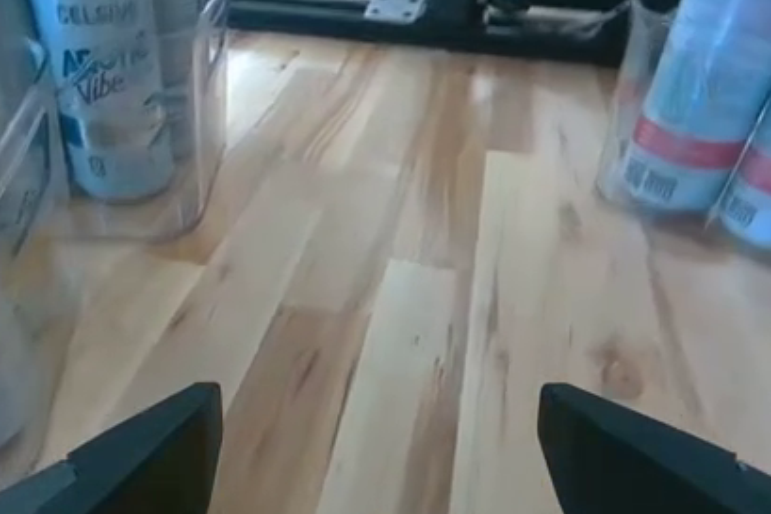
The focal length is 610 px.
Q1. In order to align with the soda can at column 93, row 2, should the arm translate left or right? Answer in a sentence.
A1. For the soda can at column 93, row 2, it's left.

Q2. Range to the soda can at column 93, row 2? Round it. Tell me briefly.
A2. Approximately 11 inches.

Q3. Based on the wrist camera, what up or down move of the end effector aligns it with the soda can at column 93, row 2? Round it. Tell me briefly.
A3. 4 inches up in the wrist view.

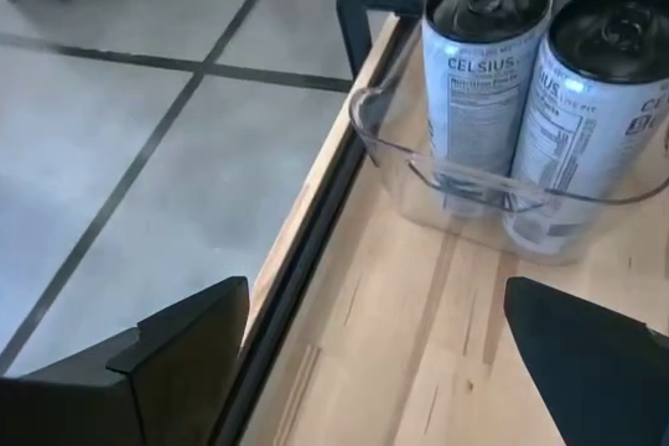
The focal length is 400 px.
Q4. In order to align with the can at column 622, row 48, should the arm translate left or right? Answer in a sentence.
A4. For the can at column 622, row 48, it's right.

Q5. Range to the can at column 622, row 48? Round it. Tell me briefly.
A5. Approximately 6 inches.

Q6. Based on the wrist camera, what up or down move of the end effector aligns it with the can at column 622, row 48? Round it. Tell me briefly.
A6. 3 inches up in the wrist view.

